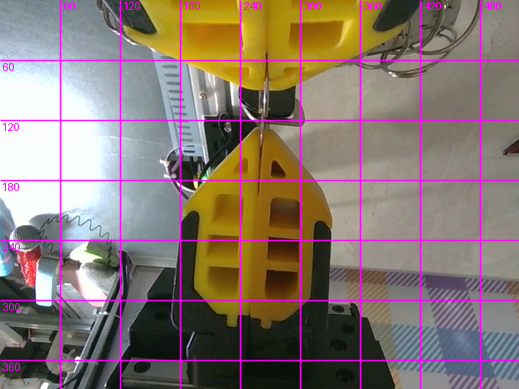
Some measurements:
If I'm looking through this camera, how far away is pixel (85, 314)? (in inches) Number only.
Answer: 39.3
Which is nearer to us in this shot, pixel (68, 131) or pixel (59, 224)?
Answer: pixel (68, 131)
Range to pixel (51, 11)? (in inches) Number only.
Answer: 15.3
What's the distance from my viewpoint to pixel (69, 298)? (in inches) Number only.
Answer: 36.6
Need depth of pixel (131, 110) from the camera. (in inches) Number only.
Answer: 18.6
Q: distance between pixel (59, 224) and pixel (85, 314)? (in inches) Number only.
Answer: 17.8
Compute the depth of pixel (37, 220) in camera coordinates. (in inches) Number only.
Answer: 26.5
